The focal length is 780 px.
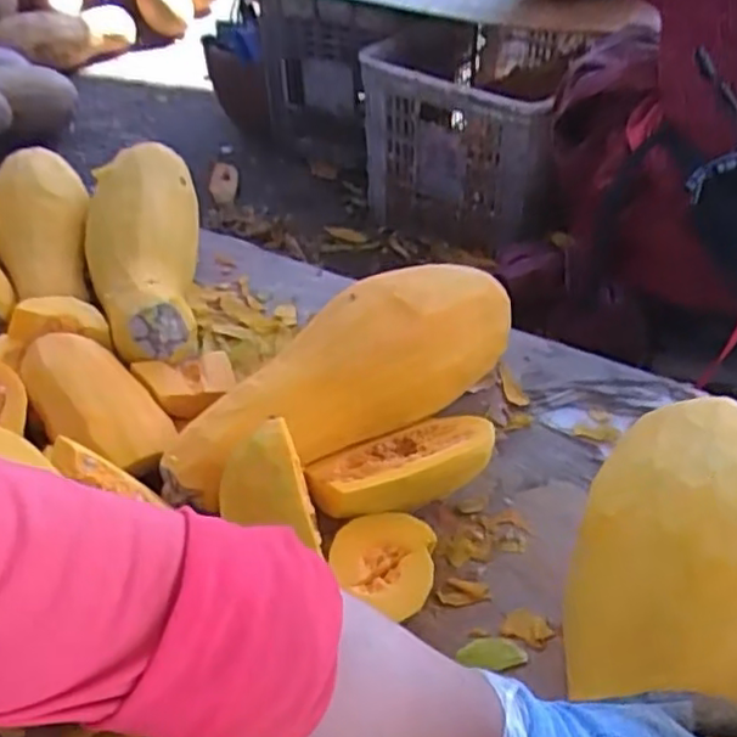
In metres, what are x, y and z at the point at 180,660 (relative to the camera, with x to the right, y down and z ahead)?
(-0.070, 0.109, 0.280)

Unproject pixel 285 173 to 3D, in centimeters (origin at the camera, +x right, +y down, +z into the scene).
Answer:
(-15.7, -36.0, 153.3)

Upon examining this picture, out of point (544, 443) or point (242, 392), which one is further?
point (544, 443)

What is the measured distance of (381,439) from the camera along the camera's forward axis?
0.65m

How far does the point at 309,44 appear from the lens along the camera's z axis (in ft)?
4.42

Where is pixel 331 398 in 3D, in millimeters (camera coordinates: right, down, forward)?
(-29, 26, 608)

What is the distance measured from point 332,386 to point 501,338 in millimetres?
183

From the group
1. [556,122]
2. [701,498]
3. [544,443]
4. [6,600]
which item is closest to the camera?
[6,600]

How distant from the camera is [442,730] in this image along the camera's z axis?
1.089ft

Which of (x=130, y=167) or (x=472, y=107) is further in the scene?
(x=472, y=107)

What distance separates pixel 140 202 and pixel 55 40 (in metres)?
1.06

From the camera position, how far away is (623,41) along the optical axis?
1.06 meters

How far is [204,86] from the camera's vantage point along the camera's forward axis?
5.759 ft

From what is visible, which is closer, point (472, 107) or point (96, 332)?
point (96, 332)

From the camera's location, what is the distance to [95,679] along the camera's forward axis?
0.887 feet

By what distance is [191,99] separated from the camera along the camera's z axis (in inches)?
65.86

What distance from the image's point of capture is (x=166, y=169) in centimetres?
81.7

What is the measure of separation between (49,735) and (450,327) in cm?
41.7

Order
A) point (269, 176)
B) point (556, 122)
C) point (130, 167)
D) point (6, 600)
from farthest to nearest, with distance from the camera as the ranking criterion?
point (269, 176), point (556, 122), point (130, 167), point (6, 600)

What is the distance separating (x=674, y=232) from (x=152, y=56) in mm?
1332

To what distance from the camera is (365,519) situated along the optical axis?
1.898ft

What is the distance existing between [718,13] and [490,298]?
15.98 inches

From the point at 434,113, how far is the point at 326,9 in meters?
0.24
